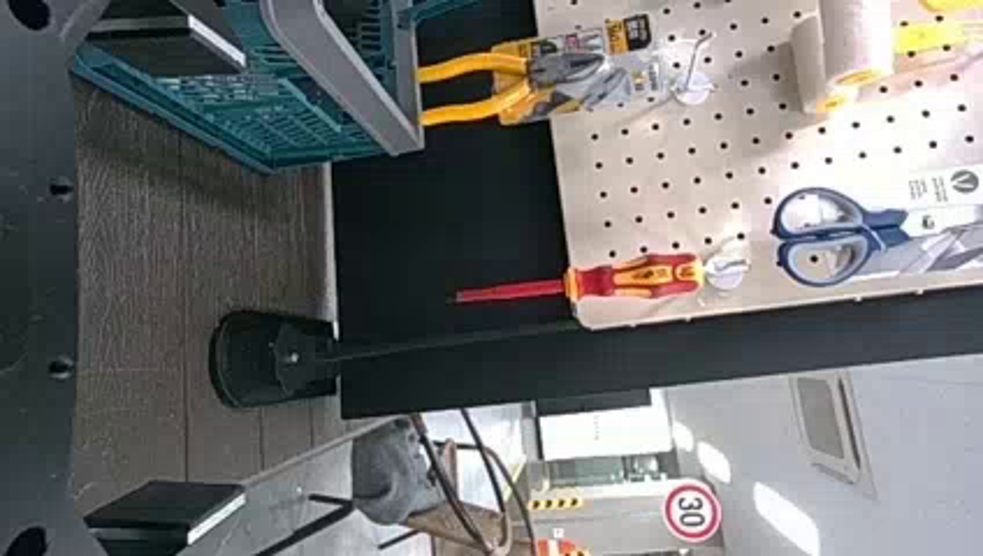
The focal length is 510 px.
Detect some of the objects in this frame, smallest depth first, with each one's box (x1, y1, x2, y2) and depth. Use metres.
1. blue scissors: [772, 188, 978, 287]; 0.363 m
2. red screwdriver: [454, 255, 705, 303]; 0.363 m
3. teal plastic basket: [74, 0, 396, 171]; 0.379 m
4. yellow pliers: [417, 51, 605, 127]; 0.407 m
5. black plastic base: [209, 310, 336, 408]; 0.412 m
6. white pegboard: [536, 0, 983, 329]; 0.476 m
7. gray chair: [257, 410, 536, 556]; 1.252 m
8. round speed limit sign: [663, 484, 721, 544]; 3.977 m

